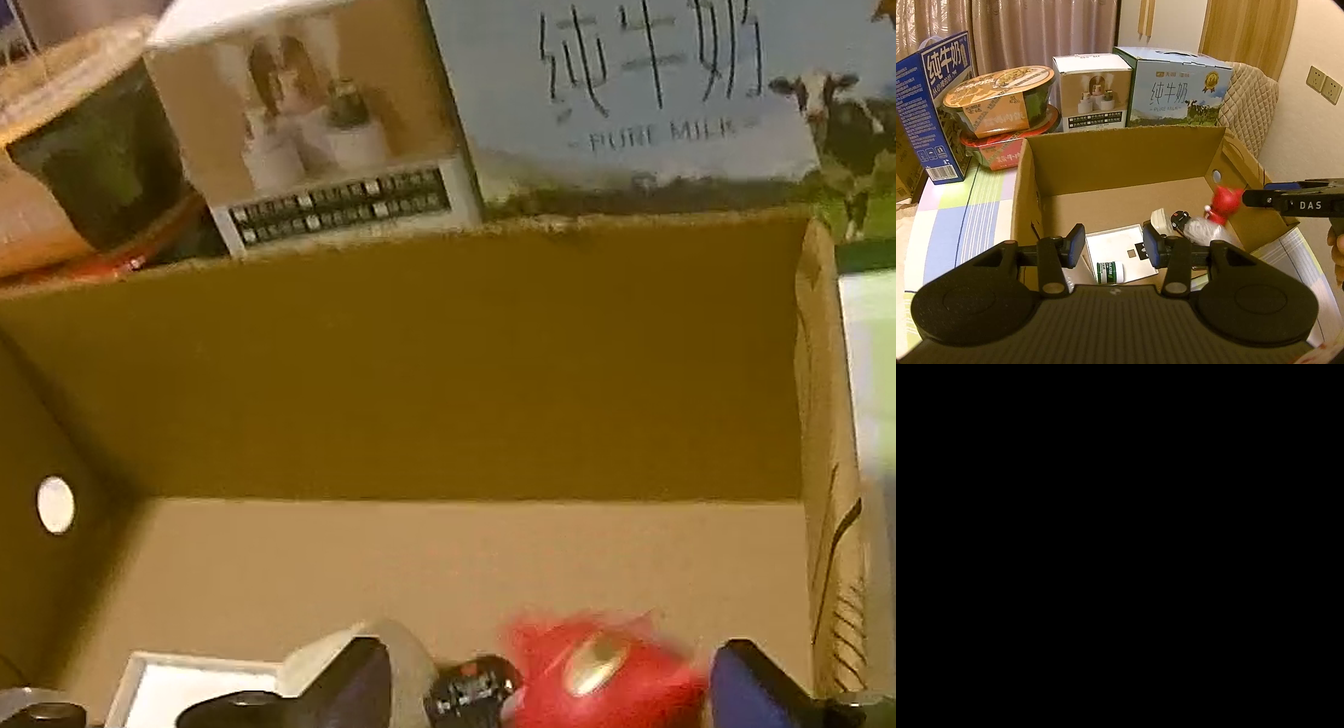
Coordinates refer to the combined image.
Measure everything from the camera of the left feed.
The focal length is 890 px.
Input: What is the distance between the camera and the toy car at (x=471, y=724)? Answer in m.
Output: About 0.262 metres.
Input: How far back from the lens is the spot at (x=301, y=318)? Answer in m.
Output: Looks like 0.309 metres.
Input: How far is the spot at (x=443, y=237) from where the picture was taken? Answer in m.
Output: About 0.273 metres.
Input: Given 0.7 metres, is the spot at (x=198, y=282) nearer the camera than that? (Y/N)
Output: Y
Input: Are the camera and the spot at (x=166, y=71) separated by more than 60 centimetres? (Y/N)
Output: N
